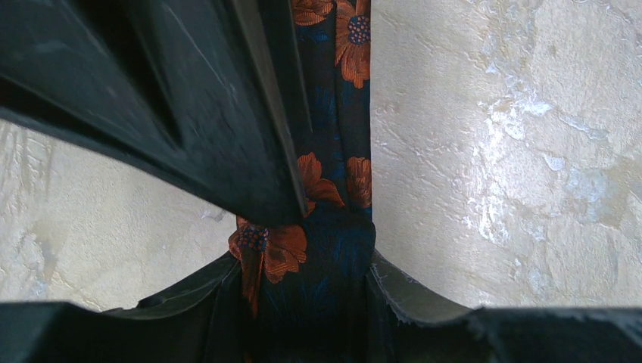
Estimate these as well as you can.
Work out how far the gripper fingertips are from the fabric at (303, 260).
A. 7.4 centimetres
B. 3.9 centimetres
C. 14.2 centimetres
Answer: B
